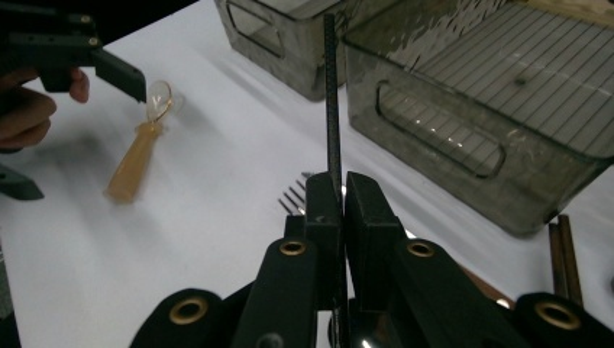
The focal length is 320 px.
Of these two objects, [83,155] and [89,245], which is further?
[83,155]

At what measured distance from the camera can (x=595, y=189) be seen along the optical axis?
0.195m

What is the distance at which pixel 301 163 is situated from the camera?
0.795 feet

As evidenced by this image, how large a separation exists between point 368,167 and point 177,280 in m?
0.151

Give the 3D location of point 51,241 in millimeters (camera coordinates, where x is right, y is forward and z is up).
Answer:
(-192, 235, -50)

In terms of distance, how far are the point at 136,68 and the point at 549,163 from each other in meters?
0.252

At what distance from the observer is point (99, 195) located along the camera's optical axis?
255 millimetres

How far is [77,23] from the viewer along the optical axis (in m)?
0.223

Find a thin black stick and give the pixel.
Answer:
(332,109)

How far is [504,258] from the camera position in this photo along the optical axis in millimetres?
178

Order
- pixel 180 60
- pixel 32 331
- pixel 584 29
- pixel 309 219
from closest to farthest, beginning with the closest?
pixel 309 219 → pixel 32 331 → pixel 584 29 → pixel 180 60

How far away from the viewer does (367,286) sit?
0.246ft

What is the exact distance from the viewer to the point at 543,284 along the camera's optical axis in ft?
0.550

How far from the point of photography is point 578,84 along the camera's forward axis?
0.247 meters

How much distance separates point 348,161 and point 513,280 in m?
0.125

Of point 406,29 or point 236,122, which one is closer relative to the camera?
point 406,29

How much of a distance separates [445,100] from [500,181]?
53 mm

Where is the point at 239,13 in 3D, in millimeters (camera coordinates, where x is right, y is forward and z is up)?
(-61, 286, 148)
